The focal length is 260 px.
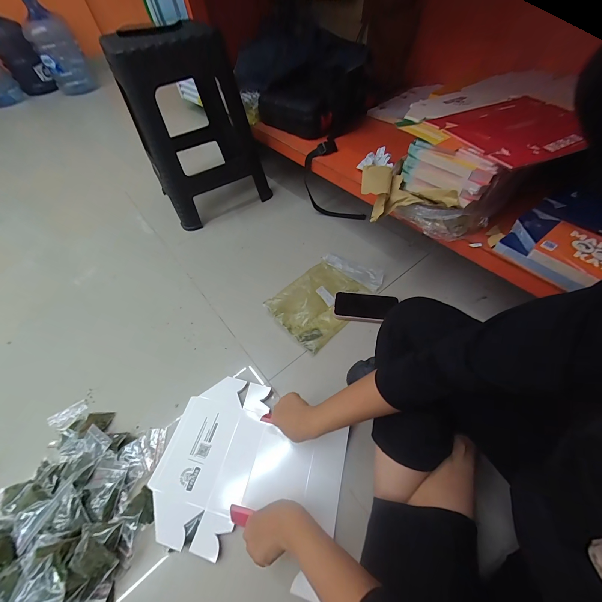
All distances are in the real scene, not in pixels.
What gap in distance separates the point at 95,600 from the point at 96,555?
5.4 cm

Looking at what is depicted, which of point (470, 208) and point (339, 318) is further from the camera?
point (339, 318)

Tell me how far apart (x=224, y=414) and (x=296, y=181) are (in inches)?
32.25

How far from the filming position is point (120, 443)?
524mm

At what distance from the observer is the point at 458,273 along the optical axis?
0.710 m

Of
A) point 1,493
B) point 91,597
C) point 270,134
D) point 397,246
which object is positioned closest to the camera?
point 91,597

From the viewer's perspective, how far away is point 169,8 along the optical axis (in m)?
1.385

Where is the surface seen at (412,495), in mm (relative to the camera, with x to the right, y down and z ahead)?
(165, 287, 383)

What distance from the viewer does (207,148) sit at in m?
1.144

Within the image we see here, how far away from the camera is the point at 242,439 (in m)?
0.521

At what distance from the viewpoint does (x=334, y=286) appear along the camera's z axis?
715mm

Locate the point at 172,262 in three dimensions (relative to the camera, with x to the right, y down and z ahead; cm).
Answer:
(-43.2, -13.0, 87.4)

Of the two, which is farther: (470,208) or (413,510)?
(470,208)

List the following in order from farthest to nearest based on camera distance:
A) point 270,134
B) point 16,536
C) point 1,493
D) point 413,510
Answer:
point 270,134 > point 1,493 > point 16,536 > point 413,510

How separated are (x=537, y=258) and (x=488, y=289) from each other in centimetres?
22.6

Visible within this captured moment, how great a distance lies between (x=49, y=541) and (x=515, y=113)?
3.874 ft

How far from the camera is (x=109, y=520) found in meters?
0.448

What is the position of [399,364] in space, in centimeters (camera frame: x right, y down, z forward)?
(13.8, 8.9, 36.2)

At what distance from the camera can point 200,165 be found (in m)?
1.228

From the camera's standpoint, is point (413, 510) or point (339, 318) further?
point (339, 318)

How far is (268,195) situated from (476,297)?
2.594ft

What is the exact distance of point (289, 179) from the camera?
3.231 ft

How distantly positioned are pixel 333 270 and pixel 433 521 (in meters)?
0.570
